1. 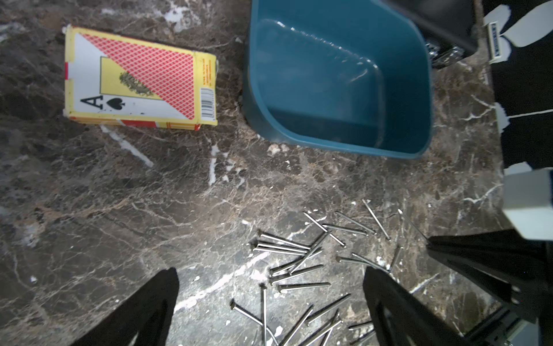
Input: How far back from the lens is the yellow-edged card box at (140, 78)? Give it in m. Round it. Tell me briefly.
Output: The camera is 0.16 metres from the yellow-edged card box at (140, 78).
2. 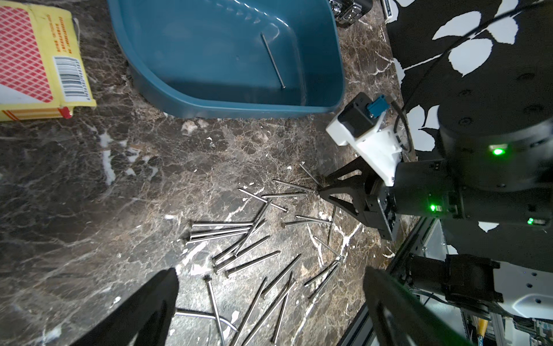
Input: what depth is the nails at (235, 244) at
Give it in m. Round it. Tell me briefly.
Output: About 0.21 metres from the camera.
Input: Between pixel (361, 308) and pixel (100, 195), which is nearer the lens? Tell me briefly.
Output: Pixel (100, 195) is in front.
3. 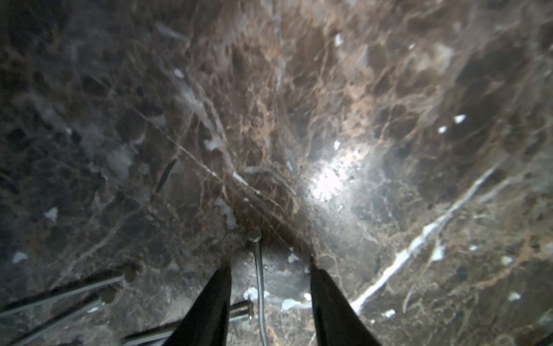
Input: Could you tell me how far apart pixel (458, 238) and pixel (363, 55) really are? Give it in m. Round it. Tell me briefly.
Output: Somewhere around 0.10 metres.
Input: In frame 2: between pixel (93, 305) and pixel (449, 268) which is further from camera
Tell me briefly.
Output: pixel (449, 268)
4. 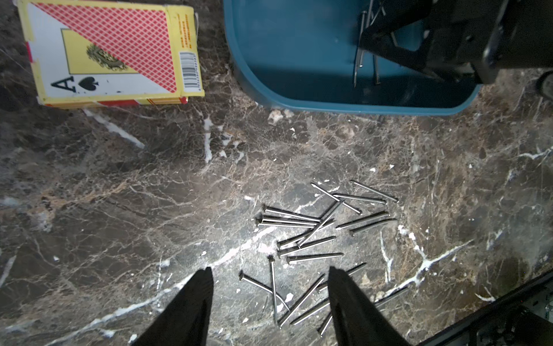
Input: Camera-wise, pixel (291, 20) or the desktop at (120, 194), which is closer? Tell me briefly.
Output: The desktop at (120, 194), I think.
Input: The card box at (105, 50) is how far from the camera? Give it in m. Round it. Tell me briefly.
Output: Maybe 0.14 metres.
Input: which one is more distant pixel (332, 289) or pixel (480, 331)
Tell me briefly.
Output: Pixel (480, 331) is further away.
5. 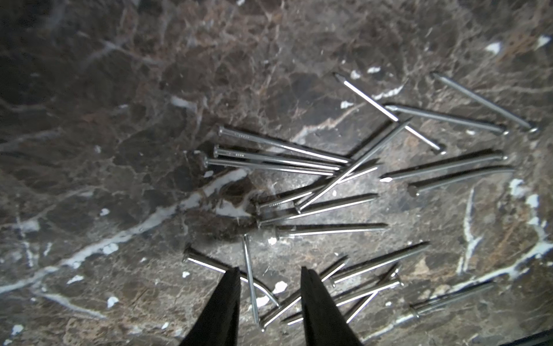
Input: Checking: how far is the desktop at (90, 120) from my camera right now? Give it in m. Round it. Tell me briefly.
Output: 0.08 metres or so.
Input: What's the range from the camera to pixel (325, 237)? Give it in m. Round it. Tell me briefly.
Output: Pixel (325, 237) sits about 0.12 metres away.
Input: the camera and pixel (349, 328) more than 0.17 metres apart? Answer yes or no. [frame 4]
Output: no
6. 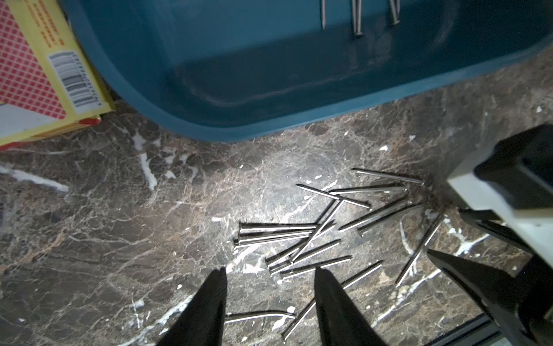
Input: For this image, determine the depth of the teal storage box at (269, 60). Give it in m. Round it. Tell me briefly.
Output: 0.14 metres.
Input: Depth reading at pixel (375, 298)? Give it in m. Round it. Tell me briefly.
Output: Roughly 0.21 metres from the viewpoint.
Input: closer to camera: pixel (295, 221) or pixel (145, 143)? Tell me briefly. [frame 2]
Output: Pixel (145, 143) is nearer the lens.
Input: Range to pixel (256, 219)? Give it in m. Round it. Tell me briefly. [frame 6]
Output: I'd say 0.17 metres.
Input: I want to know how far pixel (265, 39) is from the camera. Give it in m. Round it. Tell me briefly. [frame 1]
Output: Roughly 0.23 metres from the viewpoint.
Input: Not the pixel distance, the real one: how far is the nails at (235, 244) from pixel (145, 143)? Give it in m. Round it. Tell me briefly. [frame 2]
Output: About 0.13 metres apart.
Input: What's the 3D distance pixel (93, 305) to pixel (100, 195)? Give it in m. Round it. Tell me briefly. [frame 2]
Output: 0.07 metres or so.
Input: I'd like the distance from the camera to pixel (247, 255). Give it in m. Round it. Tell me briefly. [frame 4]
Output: Roughly 0.20 metres.
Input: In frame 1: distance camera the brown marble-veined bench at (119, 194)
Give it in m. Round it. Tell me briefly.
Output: Depth: 0.17 metres.
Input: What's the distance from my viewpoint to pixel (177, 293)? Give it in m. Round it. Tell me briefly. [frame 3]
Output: The camera is 0.10 metres from pixel (177, 293).
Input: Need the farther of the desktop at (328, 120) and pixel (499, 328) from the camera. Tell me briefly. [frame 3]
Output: Pixel (499, 328) is deeper.
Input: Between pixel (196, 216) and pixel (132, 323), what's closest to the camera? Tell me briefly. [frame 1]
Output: Closer: pixel (132, 323)
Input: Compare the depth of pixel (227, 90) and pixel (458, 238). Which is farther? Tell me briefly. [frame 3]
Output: The farther one is pixel (458, 238).
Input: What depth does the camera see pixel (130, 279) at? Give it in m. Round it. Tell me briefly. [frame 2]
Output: 0.15 metres or so.
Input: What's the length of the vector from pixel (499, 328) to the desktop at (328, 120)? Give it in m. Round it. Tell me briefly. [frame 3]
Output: It comes to 0.16 metres.
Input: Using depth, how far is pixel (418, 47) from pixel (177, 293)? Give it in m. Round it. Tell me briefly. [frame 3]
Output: 0.15 metres or so.
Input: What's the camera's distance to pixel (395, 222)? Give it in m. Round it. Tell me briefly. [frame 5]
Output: 0.12 metres from the camera.
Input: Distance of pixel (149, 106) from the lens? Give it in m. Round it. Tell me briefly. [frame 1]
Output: That's 0.16 metres.
